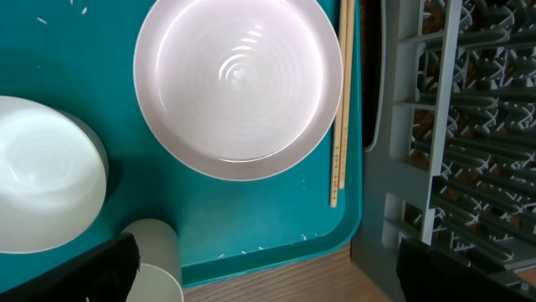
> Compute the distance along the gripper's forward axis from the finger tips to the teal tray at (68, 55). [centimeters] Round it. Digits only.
16
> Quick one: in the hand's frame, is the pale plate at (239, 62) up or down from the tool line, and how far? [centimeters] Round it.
up by 4
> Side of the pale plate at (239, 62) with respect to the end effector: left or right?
left
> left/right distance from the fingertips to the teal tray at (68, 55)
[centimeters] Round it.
left by 17
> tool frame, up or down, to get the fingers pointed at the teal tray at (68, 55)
up
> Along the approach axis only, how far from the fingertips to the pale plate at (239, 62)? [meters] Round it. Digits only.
0.19
